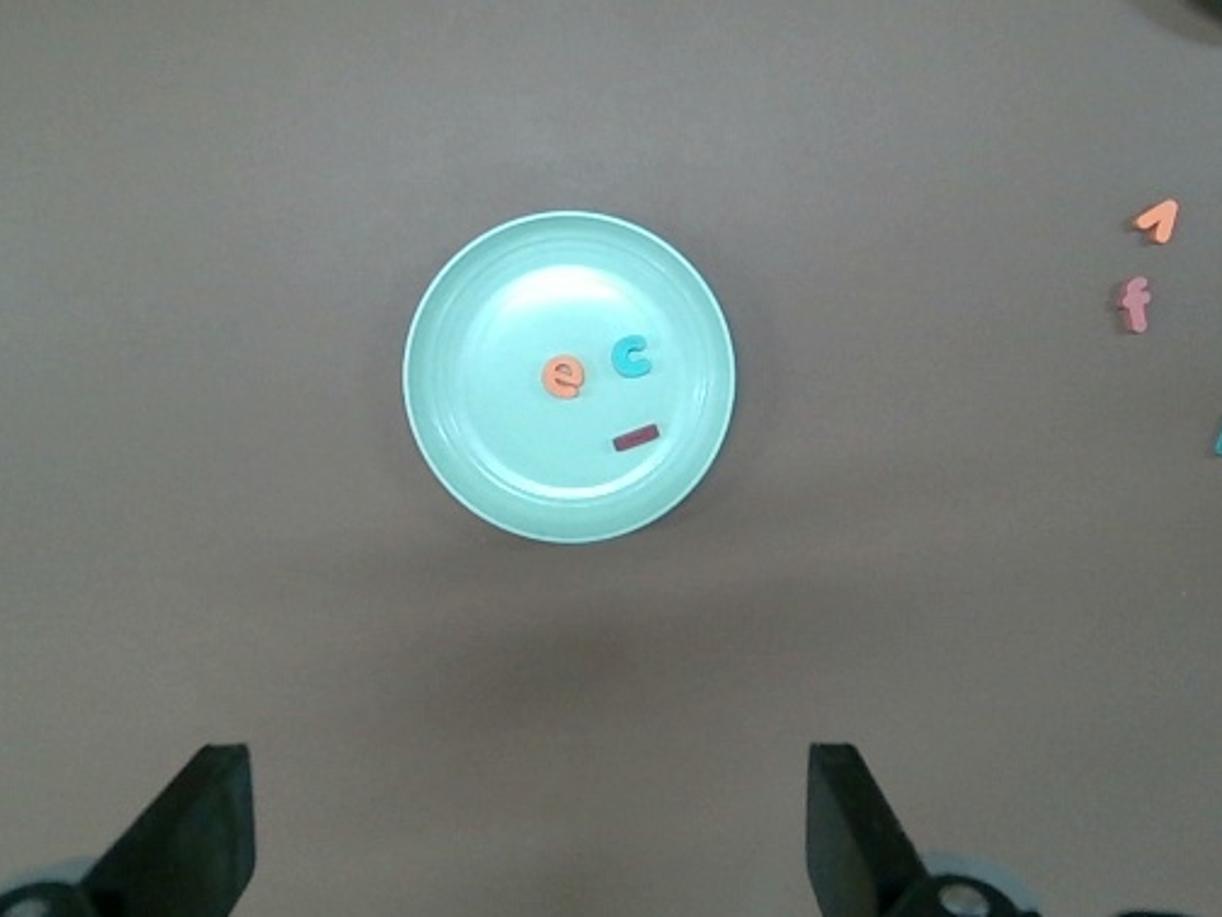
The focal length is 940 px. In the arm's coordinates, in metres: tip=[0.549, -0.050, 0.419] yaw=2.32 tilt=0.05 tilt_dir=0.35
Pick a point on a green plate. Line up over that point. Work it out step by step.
Green plate: pixel (575, 447)
Where the gripper would land: (588, 418)
Error right in the picture ≈ -0.009 m
Error up in the picture ≈ -0.018 m
Picture right, in the arm's axes = (cos(yaw), sin(yaw)) = (cos(2.32), sin(2.32)) = (-0.681, 0.732)
Picture up, in the arm's axes = (-sin(yaw), cos(yaw)) = (-0.732, -0.681)
Move = error right × picture right + error up × picture up = -0.009 × (-0.681, 0.732) + (-0.018) × (-0.732, -0.681) = (0.019, 0.006) m
Target = tip + move = (0.549, -0.050) + (0.019, 0.006) = (0.568, -0.044) m
Distance to move = √(0.019² + 0.006²) = 0.01992 m
Already lined up (within 0.02 m)? 0.01992 < 0.02, so yes
